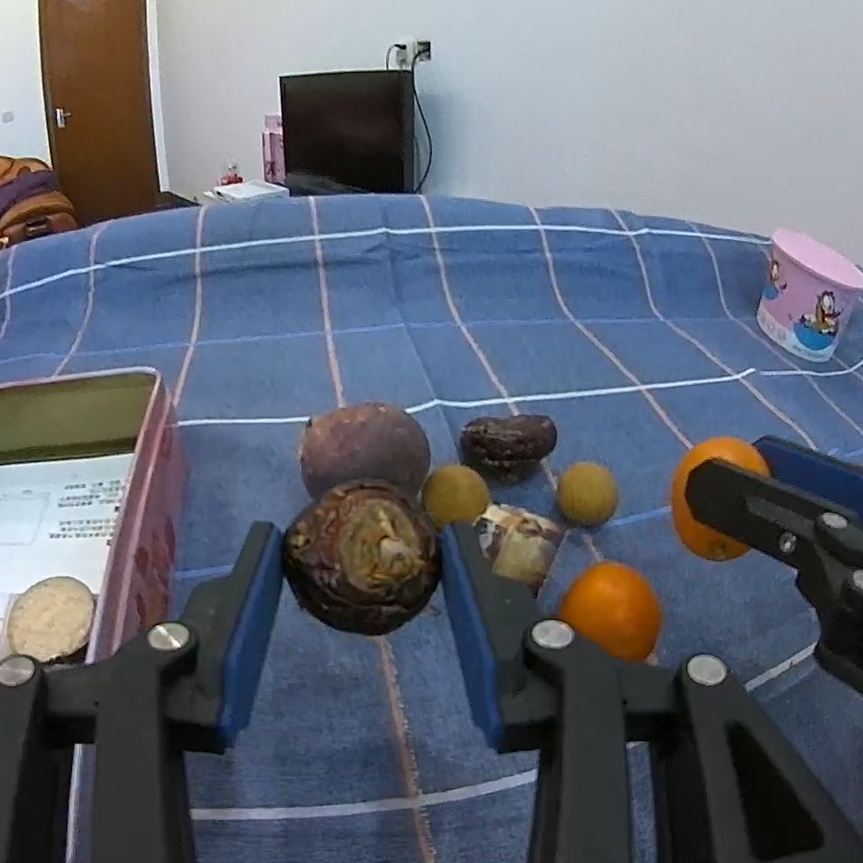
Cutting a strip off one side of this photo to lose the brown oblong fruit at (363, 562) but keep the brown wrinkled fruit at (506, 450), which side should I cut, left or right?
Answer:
left
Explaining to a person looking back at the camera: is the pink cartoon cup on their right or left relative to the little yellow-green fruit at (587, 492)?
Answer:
left
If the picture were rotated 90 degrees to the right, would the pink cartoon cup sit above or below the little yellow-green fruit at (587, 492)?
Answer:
below
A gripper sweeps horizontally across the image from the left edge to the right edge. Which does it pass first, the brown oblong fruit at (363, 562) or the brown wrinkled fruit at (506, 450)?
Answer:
the brown oblong fruit
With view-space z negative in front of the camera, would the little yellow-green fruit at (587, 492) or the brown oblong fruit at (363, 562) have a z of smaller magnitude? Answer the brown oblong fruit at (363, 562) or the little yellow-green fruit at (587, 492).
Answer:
the brown oblong fruit
